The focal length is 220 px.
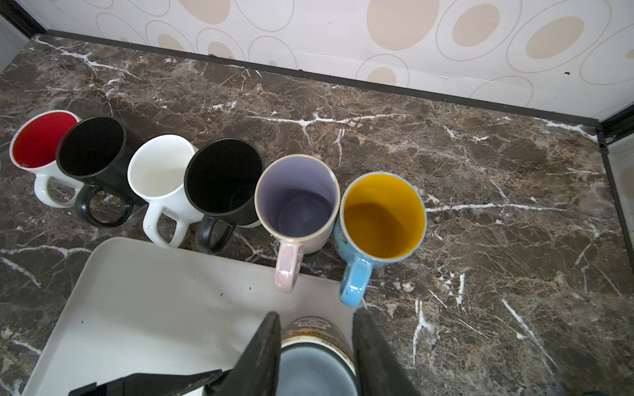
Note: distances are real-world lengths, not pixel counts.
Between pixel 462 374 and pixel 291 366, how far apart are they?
230 millimetres

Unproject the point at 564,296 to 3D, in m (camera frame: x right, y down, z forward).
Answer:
(0.331, 0.126, 0.295)

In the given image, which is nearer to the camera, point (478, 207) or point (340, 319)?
point (340, 319)

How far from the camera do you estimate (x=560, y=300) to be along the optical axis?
0.964 ft

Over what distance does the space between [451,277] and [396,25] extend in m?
0.370

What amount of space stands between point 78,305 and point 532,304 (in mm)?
599

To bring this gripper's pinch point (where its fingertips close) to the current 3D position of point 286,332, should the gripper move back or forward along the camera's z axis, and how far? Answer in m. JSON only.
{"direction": "forward", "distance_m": 0.129}

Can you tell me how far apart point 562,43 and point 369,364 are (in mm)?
505

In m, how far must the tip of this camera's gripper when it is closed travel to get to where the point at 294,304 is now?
0.215

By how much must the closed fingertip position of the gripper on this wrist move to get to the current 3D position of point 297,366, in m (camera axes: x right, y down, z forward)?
(-0.014, 0.076, 0.081)

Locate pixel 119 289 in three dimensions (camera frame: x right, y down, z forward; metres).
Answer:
(-0.267, 0.118, 0.298)

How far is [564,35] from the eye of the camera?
31.8 centimetres

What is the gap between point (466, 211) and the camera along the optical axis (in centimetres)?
33.6

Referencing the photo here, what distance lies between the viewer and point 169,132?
0.385m

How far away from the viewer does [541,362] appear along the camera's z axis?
27.1cm

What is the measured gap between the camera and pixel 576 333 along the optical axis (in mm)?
281

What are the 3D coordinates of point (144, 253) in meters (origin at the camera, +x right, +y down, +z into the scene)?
(-0.245, 0.076, 0.313)

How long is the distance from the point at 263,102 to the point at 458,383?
0.480 m

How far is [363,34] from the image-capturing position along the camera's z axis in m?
0.379

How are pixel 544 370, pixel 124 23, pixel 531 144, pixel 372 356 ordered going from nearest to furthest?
pixel 372 356 → pixel 544 370 → pixel 531 144 → pixel 124 23

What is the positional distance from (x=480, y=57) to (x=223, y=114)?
17.62 inches

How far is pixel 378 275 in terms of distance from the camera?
306 mm

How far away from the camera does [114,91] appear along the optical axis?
1.362ft

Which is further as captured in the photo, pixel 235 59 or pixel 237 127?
pixel 235 59

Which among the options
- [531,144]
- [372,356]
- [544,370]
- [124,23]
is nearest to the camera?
[372,356]

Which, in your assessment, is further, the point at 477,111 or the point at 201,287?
the point at 477,111

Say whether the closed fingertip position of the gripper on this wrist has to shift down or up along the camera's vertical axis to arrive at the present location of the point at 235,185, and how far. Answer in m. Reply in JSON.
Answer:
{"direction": "up", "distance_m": 0.066}
